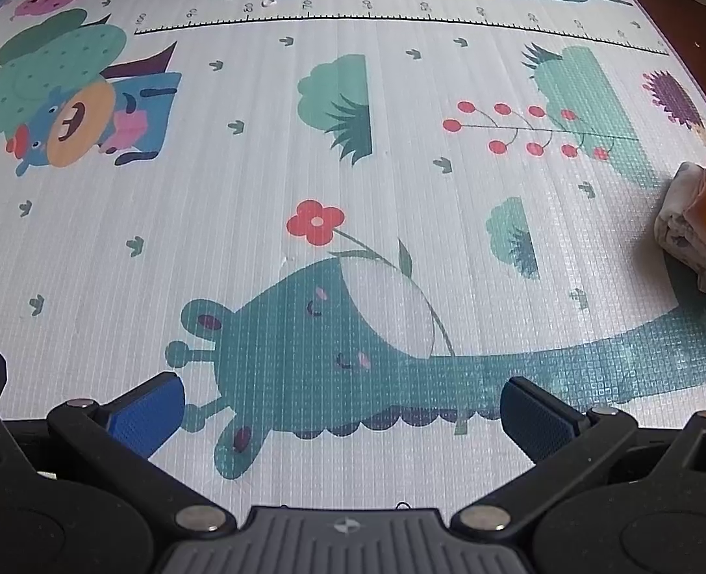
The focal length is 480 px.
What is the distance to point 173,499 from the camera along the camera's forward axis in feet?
0.203

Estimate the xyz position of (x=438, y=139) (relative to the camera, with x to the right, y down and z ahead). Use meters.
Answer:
(0.101, -0.173, 0.544)

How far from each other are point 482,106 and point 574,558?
23.80 inches

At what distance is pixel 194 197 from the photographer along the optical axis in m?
0.498

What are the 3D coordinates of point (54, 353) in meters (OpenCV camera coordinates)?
(-0.295, 0.069, 0.410)

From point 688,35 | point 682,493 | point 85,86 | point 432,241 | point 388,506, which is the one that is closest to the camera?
point 682,493

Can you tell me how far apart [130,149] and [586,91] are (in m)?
0.626

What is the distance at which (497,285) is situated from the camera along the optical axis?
459 millimetres

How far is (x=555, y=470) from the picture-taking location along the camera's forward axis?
0.070m

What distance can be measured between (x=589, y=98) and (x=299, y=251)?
0.473 m

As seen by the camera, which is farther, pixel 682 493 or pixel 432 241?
pixel 432 241

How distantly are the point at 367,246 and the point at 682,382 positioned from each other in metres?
0.365

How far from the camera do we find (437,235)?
48.2cm

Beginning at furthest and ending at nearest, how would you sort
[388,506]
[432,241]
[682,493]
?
1. [432,241]
2. [388,506]
3. [682,493]

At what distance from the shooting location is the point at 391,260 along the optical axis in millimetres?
468

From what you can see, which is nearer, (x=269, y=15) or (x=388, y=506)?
(x=388, y=506)

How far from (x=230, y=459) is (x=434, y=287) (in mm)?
243

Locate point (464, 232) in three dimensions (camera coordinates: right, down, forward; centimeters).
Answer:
(11.4, -5.6, 48.5)

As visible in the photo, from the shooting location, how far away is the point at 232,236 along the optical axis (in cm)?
47.7

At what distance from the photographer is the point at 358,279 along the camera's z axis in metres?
0.458

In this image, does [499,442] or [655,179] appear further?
[655,179]

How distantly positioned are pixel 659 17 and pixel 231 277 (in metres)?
0.999

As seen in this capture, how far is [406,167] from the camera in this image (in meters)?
0.522
